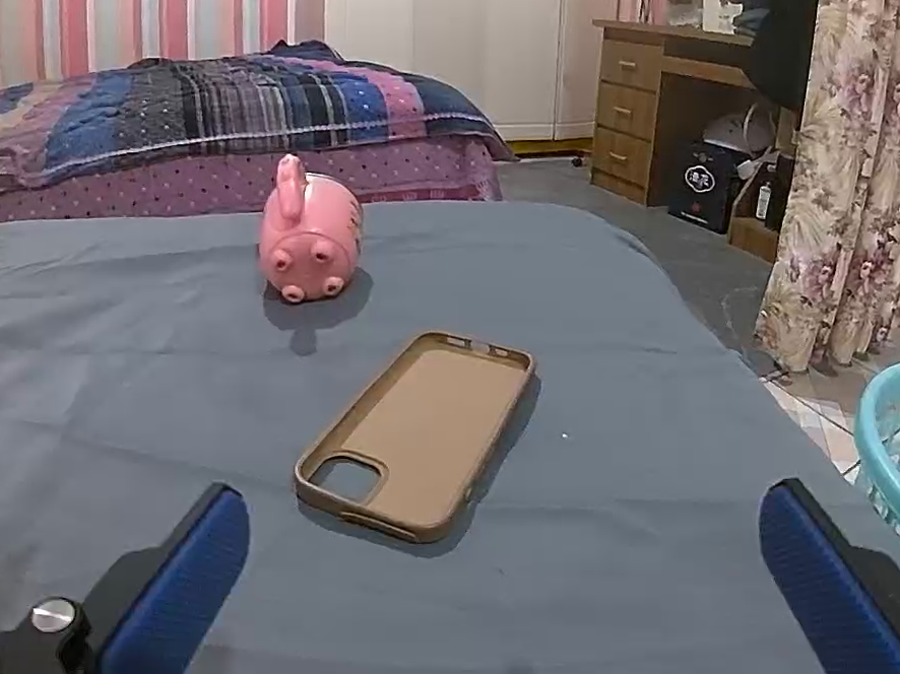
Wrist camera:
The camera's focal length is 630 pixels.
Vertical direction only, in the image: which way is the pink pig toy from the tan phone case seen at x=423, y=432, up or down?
up
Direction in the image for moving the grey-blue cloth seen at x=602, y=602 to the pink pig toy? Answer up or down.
up
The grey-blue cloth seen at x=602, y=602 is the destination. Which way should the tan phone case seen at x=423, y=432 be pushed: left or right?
right
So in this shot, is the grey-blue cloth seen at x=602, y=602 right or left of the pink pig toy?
right
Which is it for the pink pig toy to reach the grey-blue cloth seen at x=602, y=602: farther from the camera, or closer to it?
closer
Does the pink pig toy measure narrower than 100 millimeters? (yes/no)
yes
